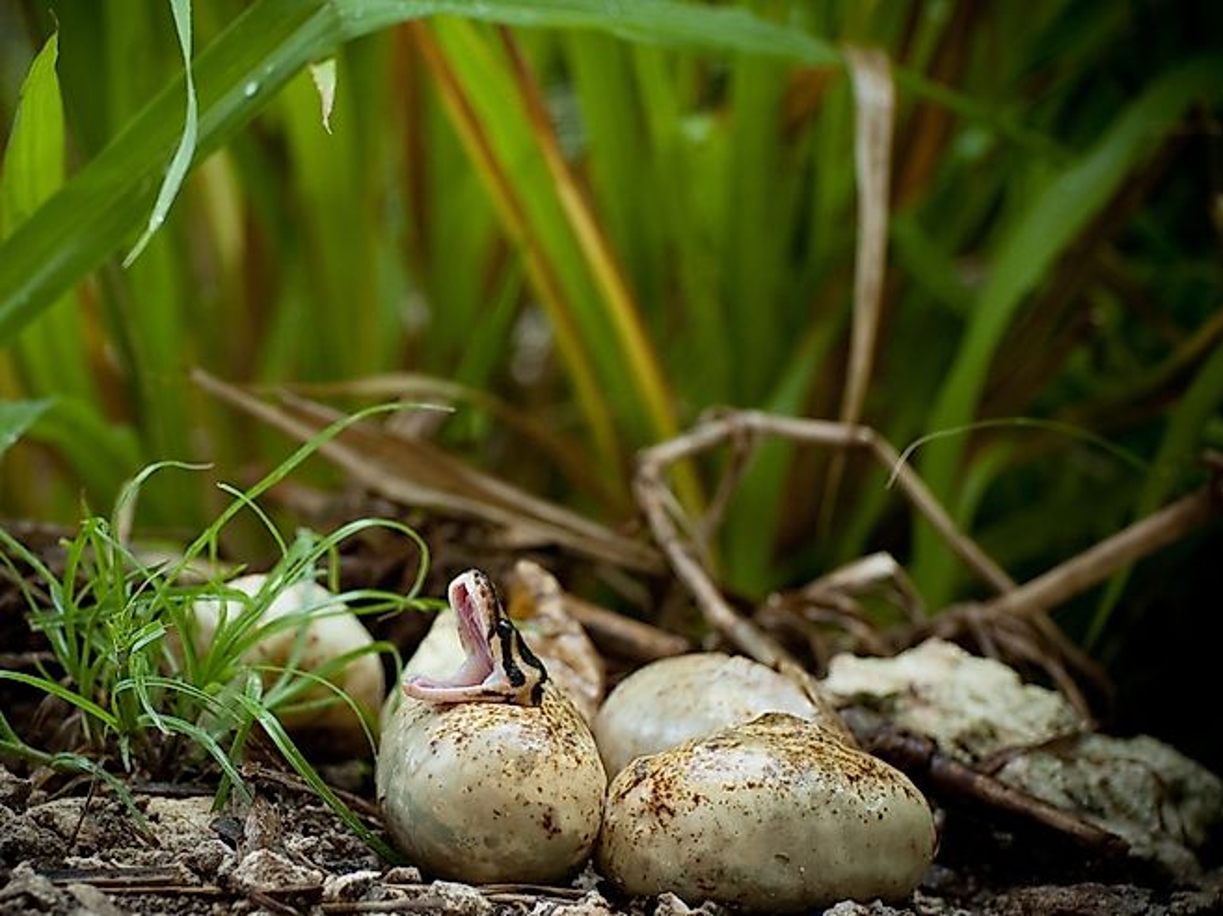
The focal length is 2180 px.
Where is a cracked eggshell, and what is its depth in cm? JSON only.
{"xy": [766, 821], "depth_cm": 31.6}
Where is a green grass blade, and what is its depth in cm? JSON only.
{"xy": [1041, 261], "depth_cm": 47.3}
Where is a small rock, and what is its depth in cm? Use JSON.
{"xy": [954, 699], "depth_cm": 38.9}
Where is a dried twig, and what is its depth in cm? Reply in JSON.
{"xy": [803, 434], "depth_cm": 44.2}
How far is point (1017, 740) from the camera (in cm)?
38.7
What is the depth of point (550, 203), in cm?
47.3
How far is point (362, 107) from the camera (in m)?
0.513
